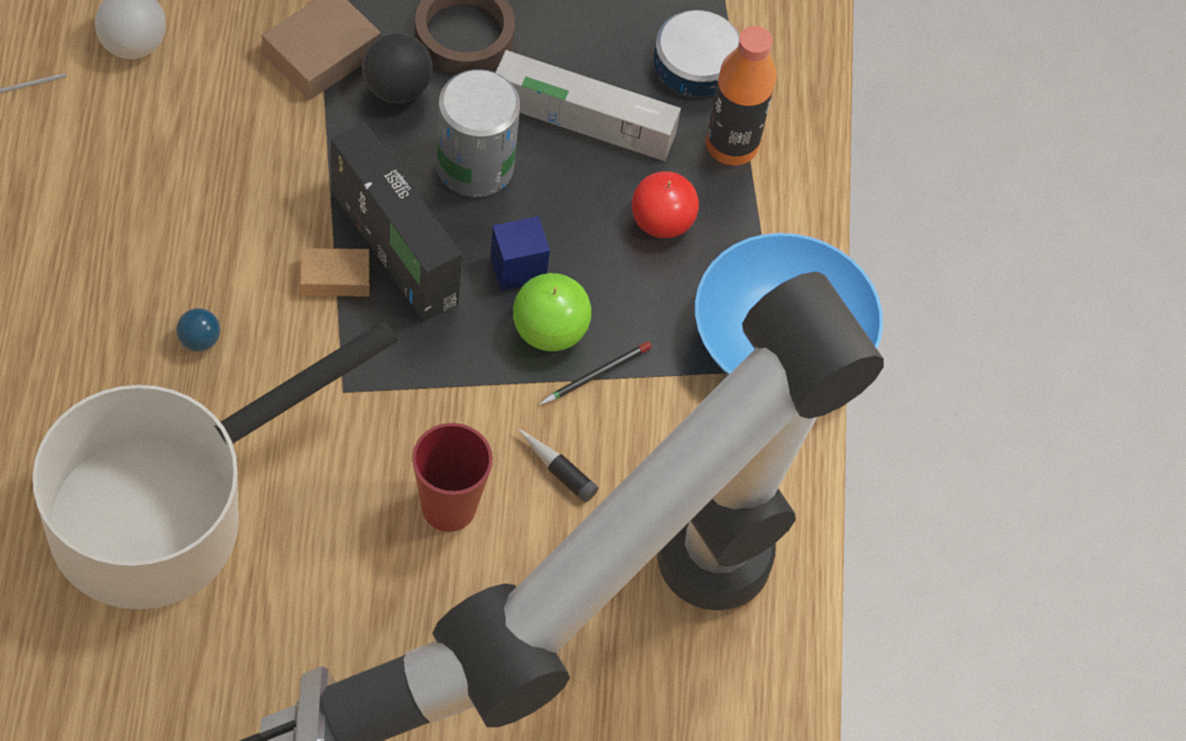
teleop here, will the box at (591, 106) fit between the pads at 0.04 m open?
no

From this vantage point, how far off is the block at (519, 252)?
2.38 m

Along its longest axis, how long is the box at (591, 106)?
0.17 m

